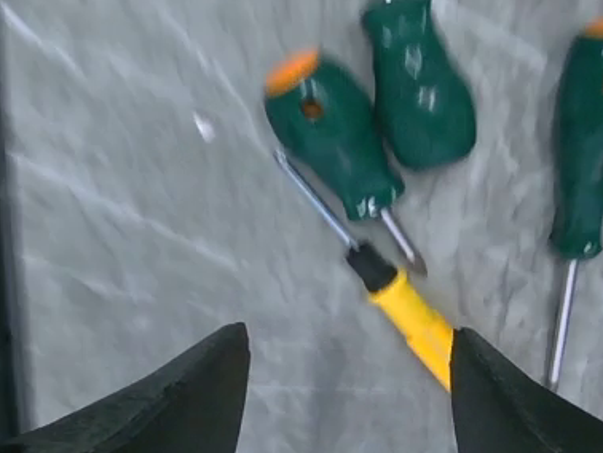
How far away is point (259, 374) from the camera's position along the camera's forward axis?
0.911 feet

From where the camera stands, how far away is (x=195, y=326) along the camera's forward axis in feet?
0.889

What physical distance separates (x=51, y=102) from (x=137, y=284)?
0.077 metres

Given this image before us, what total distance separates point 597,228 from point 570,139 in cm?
3.7

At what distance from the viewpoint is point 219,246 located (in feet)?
0.847

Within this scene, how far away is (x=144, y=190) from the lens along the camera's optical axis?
9.93 inches

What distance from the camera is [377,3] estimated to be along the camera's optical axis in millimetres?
206

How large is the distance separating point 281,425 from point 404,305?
88 millimetres

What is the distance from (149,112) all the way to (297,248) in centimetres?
7.6

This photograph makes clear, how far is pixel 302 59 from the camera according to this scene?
8.24 inches

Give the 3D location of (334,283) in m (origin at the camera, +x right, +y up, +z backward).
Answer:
(0.014, -0.024, -0.261)

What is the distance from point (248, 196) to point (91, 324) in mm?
89

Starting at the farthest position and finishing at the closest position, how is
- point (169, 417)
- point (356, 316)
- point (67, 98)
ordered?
point (356, 316), point (67, 98), point (169, 417)

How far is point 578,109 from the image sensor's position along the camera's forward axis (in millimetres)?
212

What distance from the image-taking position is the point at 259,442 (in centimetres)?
29.0

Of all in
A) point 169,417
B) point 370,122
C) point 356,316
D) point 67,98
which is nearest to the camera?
point 169,417

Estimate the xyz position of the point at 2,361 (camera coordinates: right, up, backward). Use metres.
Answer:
(-0.128, -0.058, -0.280)

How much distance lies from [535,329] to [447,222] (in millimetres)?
65

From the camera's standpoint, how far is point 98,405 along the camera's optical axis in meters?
0.099

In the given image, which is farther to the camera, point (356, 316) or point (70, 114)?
point (356, 316)

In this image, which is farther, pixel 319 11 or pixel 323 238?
pixel 323 238

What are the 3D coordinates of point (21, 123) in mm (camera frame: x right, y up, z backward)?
(-103, 38, -246)

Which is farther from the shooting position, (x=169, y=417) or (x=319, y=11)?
(x=319, y=11)
